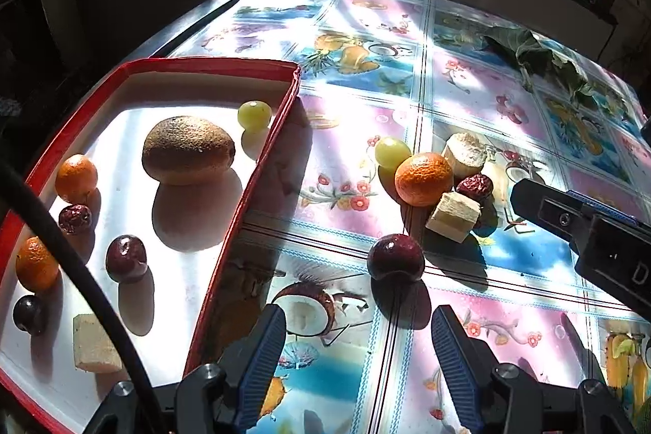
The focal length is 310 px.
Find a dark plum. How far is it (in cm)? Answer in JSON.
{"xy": [397, 255], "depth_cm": 15.7}
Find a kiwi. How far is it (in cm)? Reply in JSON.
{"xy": [183, 148], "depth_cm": 15.8}
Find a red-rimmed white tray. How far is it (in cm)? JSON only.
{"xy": [186, 228], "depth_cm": 17.0}
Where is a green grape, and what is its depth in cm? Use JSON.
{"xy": [253, 114], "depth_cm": 20.3}
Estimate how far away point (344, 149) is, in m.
0.222
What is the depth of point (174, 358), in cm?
13.1
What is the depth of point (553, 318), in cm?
17.1
